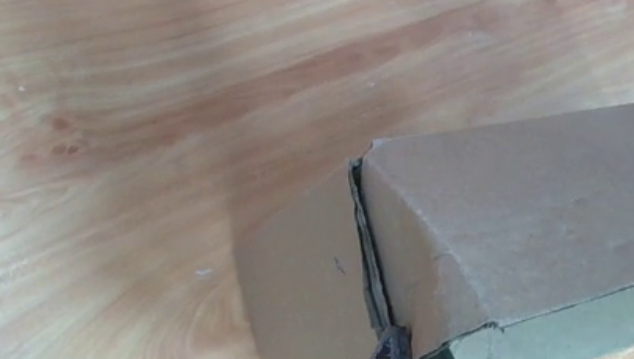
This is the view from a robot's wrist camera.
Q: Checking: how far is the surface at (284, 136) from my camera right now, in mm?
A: about 336 millimeters
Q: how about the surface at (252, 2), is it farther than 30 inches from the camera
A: no
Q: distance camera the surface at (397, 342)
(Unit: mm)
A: about 128 millimeters
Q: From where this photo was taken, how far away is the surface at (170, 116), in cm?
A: about 31.9 centimeters
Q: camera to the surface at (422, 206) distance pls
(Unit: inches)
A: about 5.2 inches
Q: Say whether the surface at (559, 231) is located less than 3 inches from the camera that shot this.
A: no
